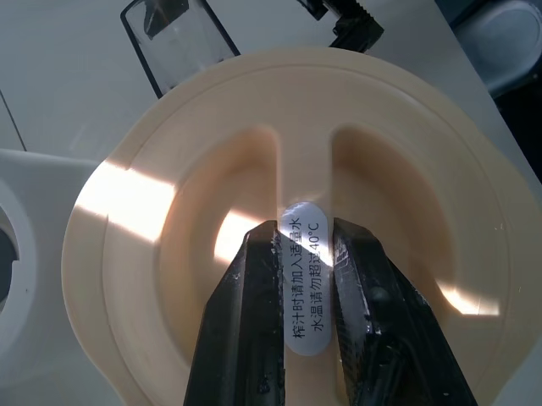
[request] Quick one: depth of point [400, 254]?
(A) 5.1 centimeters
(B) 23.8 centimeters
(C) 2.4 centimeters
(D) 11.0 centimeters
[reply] (D)
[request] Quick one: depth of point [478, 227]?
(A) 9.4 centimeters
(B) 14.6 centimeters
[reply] (A)
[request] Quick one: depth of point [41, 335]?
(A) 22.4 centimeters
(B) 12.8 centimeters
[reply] (B)
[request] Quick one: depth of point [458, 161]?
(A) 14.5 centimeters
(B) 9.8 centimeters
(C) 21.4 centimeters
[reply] (B)
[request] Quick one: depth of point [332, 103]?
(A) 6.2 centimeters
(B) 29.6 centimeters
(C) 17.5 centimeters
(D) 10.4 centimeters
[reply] (D)
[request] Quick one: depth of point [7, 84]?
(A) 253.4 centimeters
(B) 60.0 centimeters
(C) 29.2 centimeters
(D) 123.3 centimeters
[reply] (C)
